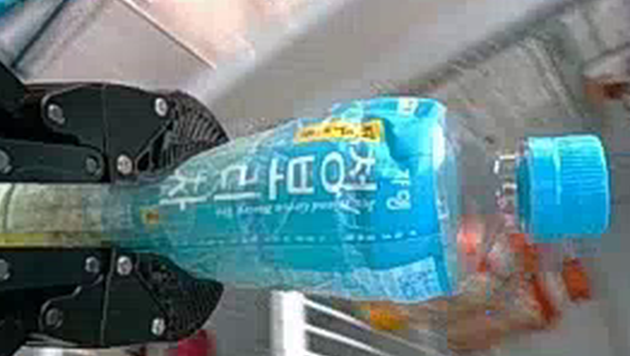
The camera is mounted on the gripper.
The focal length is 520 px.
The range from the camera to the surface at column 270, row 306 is 692 mm.
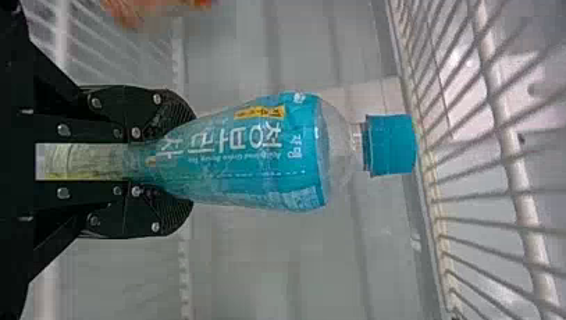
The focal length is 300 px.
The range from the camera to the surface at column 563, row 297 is 132 mm.
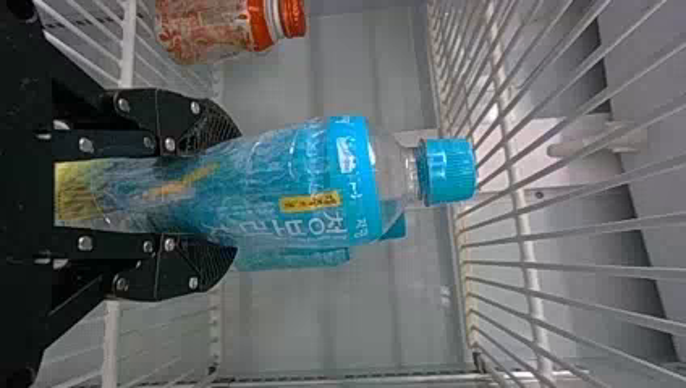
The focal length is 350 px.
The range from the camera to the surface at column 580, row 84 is 426 mm.
